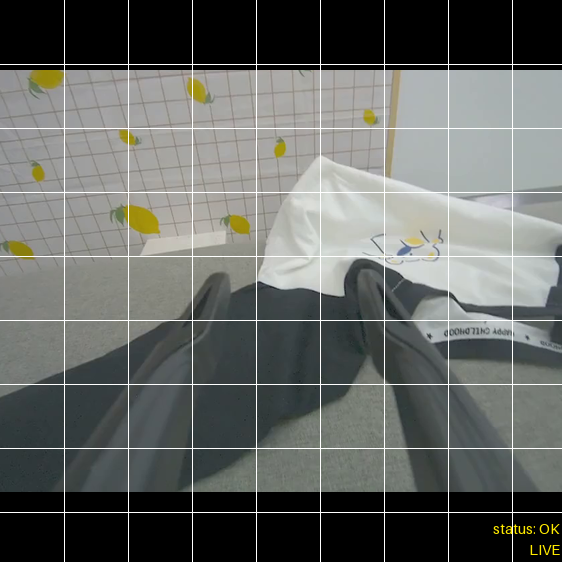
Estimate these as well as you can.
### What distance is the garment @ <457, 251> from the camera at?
34.8 centimetres

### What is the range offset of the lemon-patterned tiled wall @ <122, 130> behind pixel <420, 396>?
67.1 centimetres

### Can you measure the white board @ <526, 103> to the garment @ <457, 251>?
104.0 centimetres

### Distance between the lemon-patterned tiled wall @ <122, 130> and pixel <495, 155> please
116.3 centimetres

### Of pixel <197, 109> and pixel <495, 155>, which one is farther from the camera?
pixel <495, 155>

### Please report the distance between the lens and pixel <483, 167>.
110.5 centimetres

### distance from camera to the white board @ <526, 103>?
99.6 centimetres

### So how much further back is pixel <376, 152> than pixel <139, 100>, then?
14.0 centimetres

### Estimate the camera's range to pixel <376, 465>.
18.4 centimetres

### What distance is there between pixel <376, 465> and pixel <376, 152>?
82.3 centimetres

